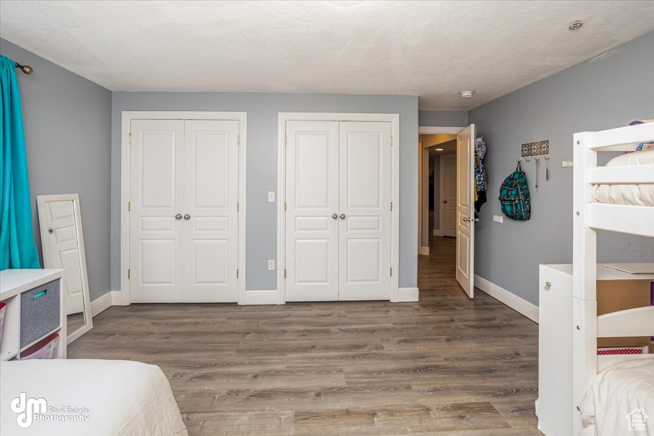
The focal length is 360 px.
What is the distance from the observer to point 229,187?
416 cm

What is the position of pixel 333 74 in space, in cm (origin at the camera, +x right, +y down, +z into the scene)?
(6, -137, 346)

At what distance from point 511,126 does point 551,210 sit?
3.80 feet

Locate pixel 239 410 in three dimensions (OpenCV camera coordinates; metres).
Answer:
(-0.52, 1.13, 2.13)

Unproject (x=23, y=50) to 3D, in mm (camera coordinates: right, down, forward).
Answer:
(-2380, -1314, 2844)

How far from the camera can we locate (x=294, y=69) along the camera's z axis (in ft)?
10.9

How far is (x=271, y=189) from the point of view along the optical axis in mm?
4184

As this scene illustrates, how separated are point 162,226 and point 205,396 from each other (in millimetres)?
2413

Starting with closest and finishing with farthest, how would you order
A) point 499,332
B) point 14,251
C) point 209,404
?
1. point 209,404
2. point 14,251
3. point 499,332

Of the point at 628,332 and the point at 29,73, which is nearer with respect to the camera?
the point at 628,332

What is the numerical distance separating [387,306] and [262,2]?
10.5ft

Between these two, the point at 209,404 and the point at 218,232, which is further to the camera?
the point at 218,232

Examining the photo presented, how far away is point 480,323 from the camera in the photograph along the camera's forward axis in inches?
140

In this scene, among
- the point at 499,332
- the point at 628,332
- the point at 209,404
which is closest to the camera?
the point at 628,332

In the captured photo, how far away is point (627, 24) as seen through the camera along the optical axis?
2.38 m

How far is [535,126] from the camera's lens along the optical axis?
3.69 metres

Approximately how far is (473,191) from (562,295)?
2.74 metres

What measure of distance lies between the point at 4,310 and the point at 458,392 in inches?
111

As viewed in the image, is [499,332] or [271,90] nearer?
[499,332]

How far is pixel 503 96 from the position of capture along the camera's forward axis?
13.9ft

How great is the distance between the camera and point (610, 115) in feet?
9.16

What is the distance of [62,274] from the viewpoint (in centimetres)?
258

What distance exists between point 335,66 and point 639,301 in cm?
271
